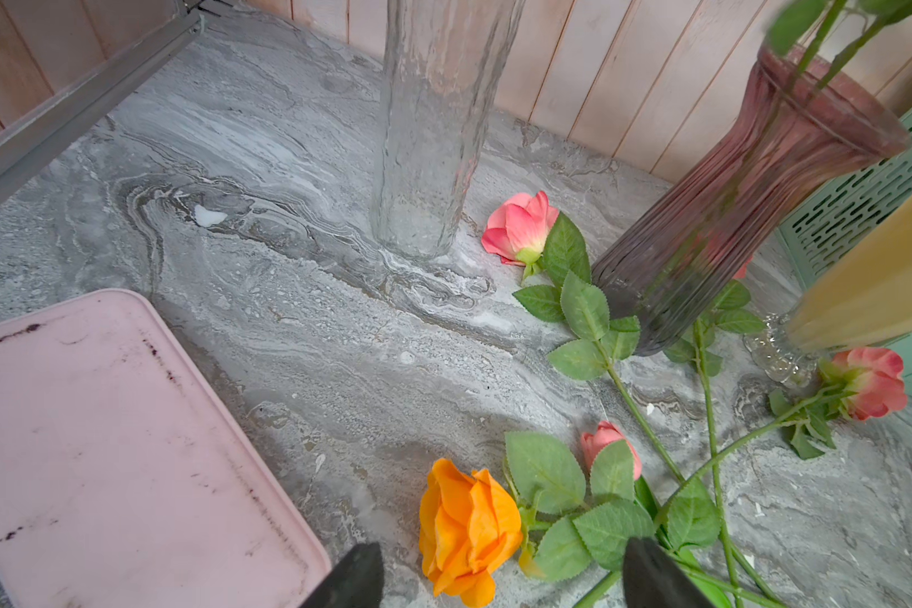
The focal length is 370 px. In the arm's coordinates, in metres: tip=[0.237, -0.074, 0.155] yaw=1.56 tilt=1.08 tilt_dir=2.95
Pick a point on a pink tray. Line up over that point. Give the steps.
Pink tray: at (154, 552)
Going straight down, the gripper lands at: (424, 579)
Gap right in the image ≈ -0.118 m
Gap up in the image ≈ 0.008 m
Image right, in the arm's axes = (cos(yaw), sin(yaw)) = (cos(1.56), sin(1.56)) = (0.011, 1.000)
Image up, in the arm's axes = (-sin(yaw), cos(yaw)) = (-1.000, 0.011)
Move = gap right × image right + gap up × image up = -0.118 × (0.011, 1.000) + 0.008 × (-1.000, 0.011) = (-0.009, -0.118) m
Target = tip + move = (0.237, -0.074) + (-0.009, -0.118) = (0.228, -0.192) m
Distance to move = √((-0.009)² + (-0.118)²) = 0.118 m
Already lined up (within 0.02 m)? 0.118 ≥ 0.02, so no
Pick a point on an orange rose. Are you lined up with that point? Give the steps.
Orange rose: at (469, 515)
Going straight down, the gripper lands at: (424, 579)
Gap right in the image ≈ 0.014 m
Gap up in the image ≈ 0.025 m
Image right, in the arm's axes = (cos(yaw), sin(yaw)) = (cos(1.56), sin(1.56)) = (0.011, 1.000)
Image up, in the arm's axes = (-sin(yaw), cos(yaw)) = (-1.000, 0.011)
Move = gap right × image right + gap up × image up = 0.014 × (0.011, 1.000) + 0.025 × (-1.000, 0.011) = (-0.025, 0.014) m
Target = tip + move = (0.237, -0.074) + (-0.025, 0.014) = (0.212, -0.060) m
Distance to move = √((-0.025)² + 0.014²) = 0.029 m
Lined up (within 0.02 m)? 0.029 ≥ 0.02, so no
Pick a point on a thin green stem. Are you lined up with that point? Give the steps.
Thin green stem: at (596, 593)
Going straight down, the gripper lands at: (424, 579)
Gap right in the image ≈ 0.107 m
Gap up in the image ≈ -0.005 m
Image right, in the arm's axes = (cos(yaw), sin(yaw)) = (cos(1.56), sin(1.56)) = (0.011, 1.000)
Image up, in the arm's axes = (-sin(yaw), cos(yaw)) = (-1.000, 0.011)
Move = gap right × image right + gap up × image up = 0.107 × (0.011, 1.000) + (-0.005) × (-1.000, 0.011) = (0.006, 0.107) m
Target = tip + move = (0.237, -0.074) + (0.006, 0.107) = (0.243, 0.033) m
Distance to move = √(0.006² + 0.107²) = 0.107 m
Lined up (within 0.02 m)? 0.107 ≥ 0.02, so no
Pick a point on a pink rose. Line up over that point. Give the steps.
Pink rose: at (521, 220)
Going straight down, the gripper lands at: (424, 579)
Gap right in the image ≈ 0.050 m
Gap up in the image ≈ 0.252 m
Image right, in the arm's axes = (cos(yaw), sin(yaw)) = (cos(1.56), sin(1.56)) = (0.011, 1.000)
Image up, in the arm's axes = (-sin(yaw), cos(yaw)) = (-1.000, 0.011)
Move = gap right × image right + gap up × image up = 0.050 × (0.011, 1.000) + 0.252 × (-1.000, 0.011) = (-0.251, 0.053) m
Target = tip + move = (0.237, -0.074) + (-0.251, 0.053) = (-0.014, -0.021) m
Distance to move = √((-0.251)² + 0.053²) = 0.257 m
Already lined up (within 0.02 m)? 0.257 ≥ 0.02, so no
